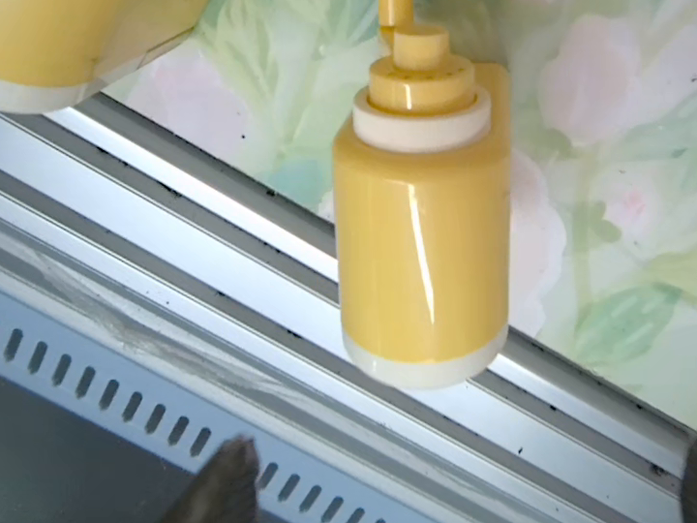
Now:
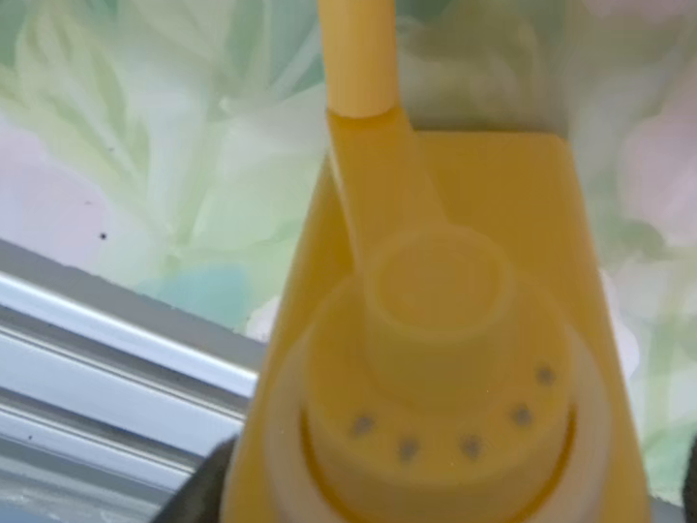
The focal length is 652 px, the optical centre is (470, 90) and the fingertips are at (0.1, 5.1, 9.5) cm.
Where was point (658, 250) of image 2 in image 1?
[568, 150]
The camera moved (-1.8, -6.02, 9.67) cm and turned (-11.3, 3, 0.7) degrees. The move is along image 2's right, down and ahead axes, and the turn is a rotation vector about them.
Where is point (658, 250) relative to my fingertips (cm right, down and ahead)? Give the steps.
In image 1: (568, 150)
Lens distortion: small
Without the rotation = (568, 150) rotated by (11.3, -3, -0.7) degrees = (533, 20)
Disparity in y = 20 - 250 = -230 px
Pixels from centre = 20 - 90 = -70 px
Depth = (focal length · move down - pixels from centre · move ahead) / disparity = (652 · (-6.02) - (-70) · 9.67) / (-230) = (-3925.04 - (-676.9)) / (-230) = -3248.14 / (-230) = 14.1 cm
Right of the camera ≈ 4.1 cm
Down from the camera ≈ 3.2 cm
Offset = (right, down, depth) - fingertips = (4.1, 3.2, 14.1) - (0.1, 5.1, 9.5) = (4.0, -1.9, 4.6) cm
Between the fingers? no
